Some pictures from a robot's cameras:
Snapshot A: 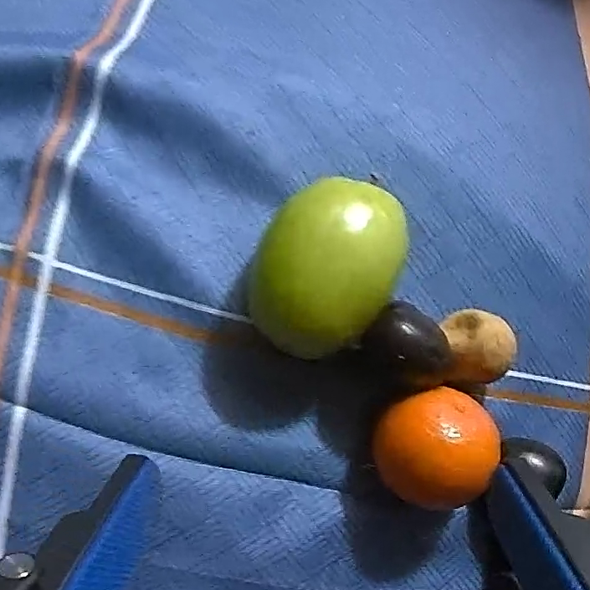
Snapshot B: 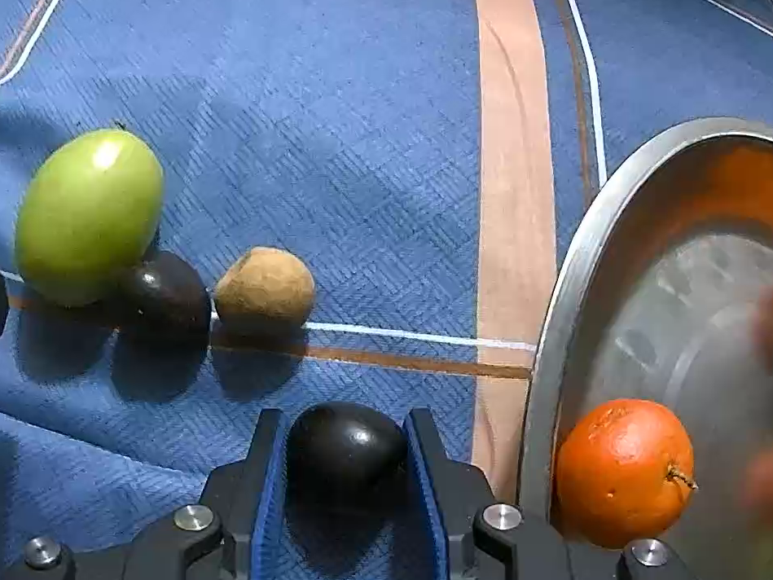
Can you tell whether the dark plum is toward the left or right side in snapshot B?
Left
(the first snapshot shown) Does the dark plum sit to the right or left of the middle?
Right
